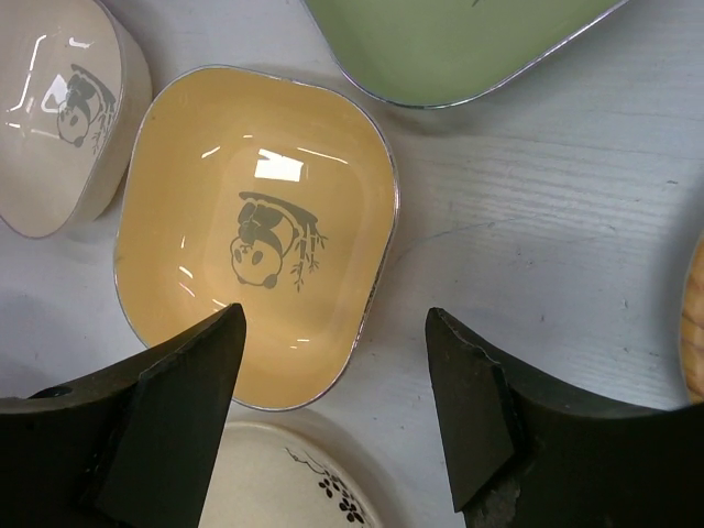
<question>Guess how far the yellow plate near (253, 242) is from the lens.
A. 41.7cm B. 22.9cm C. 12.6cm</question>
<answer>B.</answer>
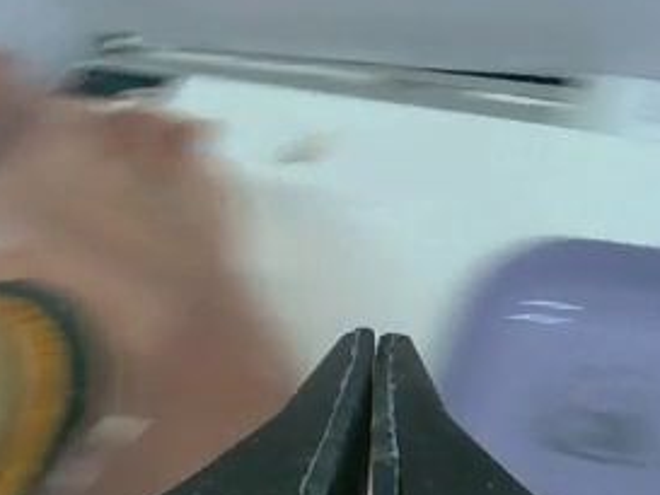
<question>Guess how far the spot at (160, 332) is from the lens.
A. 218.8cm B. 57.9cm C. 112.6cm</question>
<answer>B.</answer>
